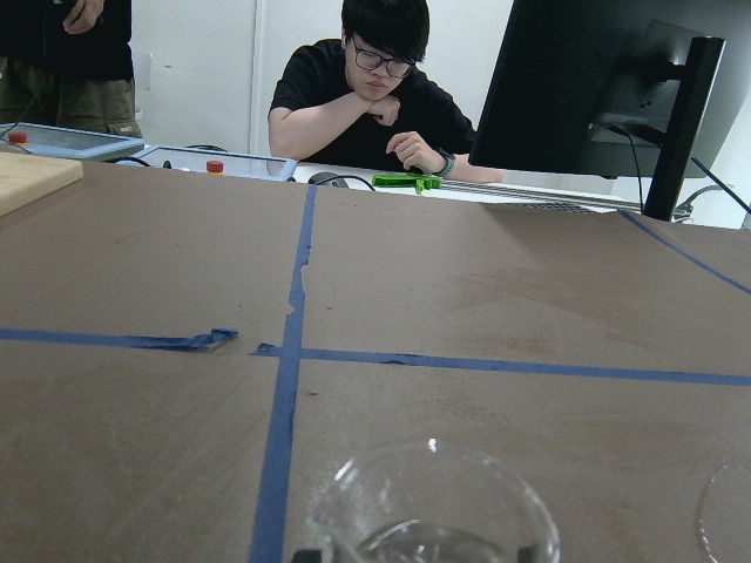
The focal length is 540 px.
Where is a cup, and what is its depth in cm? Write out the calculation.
Position in the image: (428, 501)
Edge pixels: (322, 500), (541, 500)
Apparent size = 541 - 322 = 219 px
True size ≈ 8.6 cm
Distance from the camera = focal length × true size / apparent size = 540 × 8.6 / 219 = 21.2 cm
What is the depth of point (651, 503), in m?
0.22
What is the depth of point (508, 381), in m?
0.29
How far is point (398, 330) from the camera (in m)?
0.33
